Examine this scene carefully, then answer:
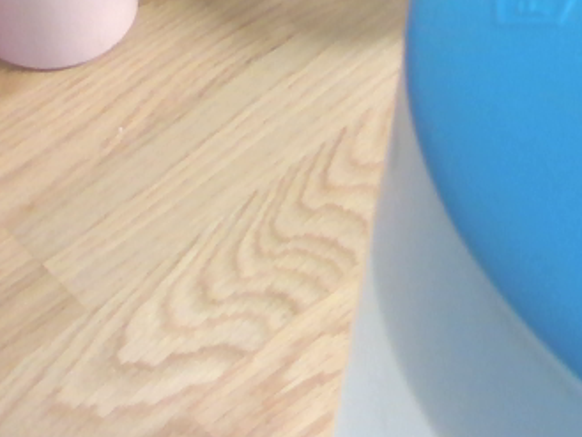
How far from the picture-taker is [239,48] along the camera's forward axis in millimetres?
526

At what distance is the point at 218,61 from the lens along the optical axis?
52.0cm

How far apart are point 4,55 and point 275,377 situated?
21.1 centimetres

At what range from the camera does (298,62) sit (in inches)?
20.56

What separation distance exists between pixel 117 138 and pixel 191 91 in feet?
0.148

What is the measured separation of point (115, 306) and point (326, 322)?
0.086 m

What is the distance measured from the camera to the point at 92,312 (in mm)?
430

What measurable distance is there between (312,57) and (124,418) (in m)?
0.210

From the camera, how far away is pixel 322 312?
1.434 feet

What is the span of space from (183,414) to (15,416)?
6.4 cm

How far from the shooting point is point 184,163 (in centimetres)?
48.0

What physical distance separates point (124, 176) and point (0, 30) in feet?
0.307

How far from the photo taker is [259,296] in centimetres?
44.0

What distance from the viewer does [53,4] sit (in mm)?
481

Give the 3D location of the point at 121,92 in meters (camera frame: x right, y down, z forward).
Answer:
(-0.080, -0.059, 0.503)

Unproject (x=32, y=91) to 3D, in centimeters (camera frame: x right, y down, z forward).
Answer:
(-12.1, -6.0, 50.0)

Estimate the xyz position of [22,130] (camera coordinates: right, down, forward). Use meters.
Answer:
(-0.123, -0.041, 0.486)

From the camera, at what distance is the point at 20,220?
0.455 meters
